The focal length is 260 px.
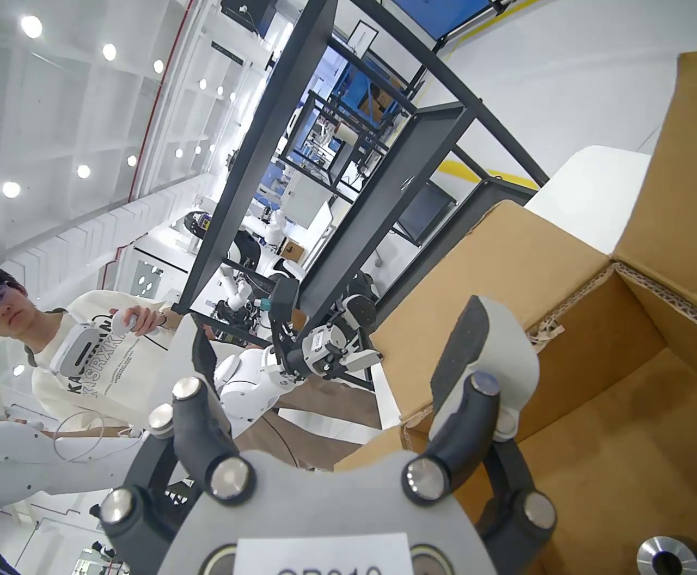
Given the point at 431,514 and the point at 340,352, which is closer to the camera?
the point at 431,514

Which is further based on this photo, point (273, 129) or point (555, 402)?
point (273, 129)

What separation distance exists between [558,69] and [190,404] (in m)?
2.24

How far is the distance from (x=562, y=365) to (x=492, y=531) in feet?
0.78

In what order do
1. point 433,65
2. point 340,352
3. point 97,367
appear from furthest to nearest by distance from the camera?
point 97,367, point 433,65, point 340,352

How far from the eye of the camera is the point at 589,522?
8.63 inches

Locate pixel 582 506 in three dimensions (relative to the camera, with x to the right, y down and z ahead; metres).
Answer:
(0.233, 0.201, 0.230)

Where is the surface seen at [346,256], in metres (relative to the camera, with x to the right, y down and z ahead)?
(0.016, -0.097, 0.712)

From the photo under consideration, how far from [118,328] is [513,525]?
3.071ft

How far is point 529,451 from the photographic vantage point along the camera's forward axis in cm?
29.2

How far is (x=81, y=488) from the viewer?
15.80 inches

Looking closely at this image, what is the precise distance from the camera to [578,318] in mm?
201

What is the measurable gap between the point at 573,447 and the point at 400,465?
0.32m

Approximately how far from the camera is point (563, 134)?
1137mm

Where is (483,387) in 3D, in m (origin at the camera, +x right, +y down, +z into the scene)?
(0.039, 0.026, 0.071)

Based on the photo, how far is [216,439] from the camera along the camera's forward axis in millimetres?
68

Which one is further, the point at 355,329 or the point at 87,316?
the point at 87,316

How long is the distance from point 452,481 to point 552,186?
0.55 meters

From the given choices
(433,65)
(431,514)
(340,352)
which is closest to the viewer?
(431,514)

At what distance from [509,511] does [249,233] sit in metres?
1.62

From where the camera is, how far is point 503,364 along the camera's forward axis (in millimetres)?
77

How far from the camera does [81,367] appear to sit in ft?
2.17

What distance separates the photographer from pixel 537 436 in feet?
0.95
